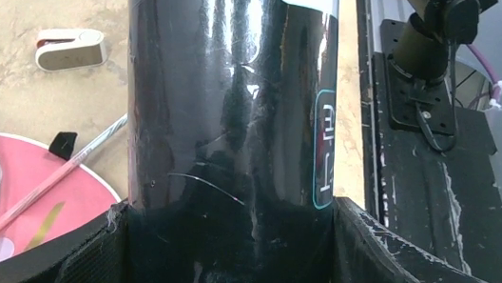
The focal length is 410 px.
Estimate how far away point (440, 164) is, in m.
0.40
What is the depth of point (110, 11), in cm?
48.5
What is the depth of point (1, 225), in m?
0.28
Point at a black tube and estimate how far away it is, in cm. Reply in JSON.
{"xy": [233, 53], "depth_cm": 10.4}
